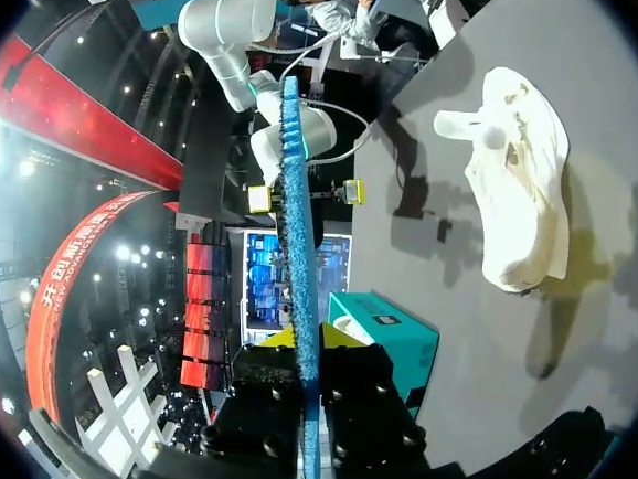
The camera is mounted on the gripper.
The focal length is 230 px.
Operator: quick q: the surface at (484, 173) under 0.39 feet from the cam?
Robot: no
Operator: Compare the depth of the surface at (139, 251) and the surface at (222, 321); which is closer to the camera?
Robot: the surface at (139, 251)
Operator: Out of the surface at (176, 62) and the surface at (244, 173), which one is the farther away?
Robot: the surface at (176, 62)
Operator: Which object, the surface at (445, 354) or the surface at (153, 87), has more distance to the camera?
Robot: the surface at (153, 87)
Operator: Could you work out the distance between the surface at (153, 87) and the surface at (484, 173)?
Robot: about 20.1 feet
